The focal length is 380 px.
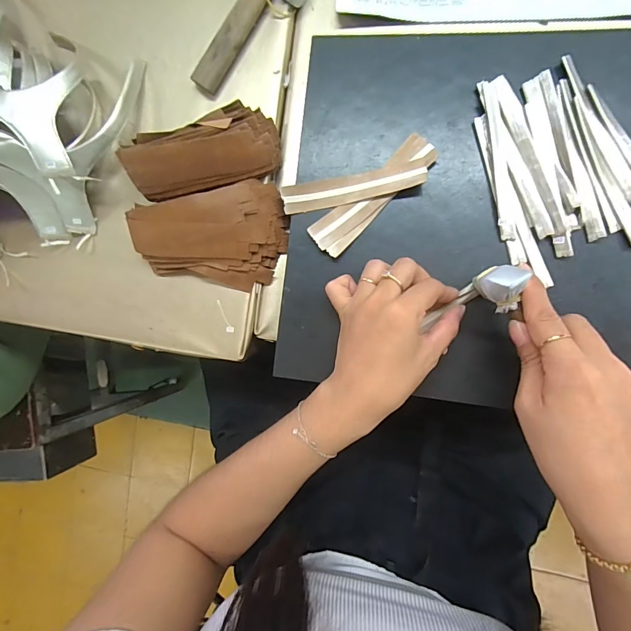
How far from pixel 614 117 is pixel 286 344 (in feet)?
1.036

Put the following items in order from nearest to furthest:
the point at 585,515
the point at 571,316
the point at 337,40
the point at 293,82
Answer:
the point at 585,515 → the point at 571,316 → the point at 337,40 → the point at 293,82

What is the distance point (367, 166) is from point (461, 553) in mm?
362

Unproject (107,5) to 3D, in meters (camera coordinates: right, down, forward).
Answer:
(-0.210, -0.313, 0.378)

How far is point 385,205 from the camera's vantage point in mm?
320

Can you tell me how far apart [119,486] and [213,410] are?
0.944m

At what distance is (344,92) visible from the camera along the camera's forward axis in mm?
326

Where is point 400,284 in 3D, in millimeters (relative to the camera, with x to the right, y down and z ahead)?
(63, -23, 277)

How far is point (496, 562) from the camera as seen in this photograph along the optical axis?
14.24 inches

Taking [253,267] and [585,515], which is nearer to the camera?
[585,515]

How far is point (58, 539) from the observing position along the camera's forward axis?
1.345 m

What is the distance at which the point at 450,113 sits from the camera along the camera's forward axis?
1.025 feet

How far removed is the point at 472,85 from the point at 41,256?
0.445m

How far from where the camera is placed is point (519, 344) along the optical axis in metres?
0.259

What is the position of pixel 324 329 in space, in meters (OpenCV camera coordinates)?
(0.008, 0.012, 0.333)

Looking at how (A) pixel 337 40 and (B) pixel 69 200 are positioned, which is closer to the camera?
(A) pixel 337 40

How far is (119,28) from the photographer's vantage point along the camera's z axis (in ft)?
1.234

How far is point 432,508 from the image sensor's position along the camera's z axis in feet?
1.186

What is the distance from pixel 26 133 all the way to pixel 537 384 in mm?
457

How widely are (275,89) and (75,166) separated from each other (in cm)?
20.1

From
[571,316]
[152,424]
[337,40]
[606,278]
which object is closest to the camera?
[571,316]

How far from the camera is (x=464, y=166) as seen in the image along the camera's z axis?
1.017 ft

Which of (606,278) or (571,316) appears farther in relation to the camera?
(606,278)
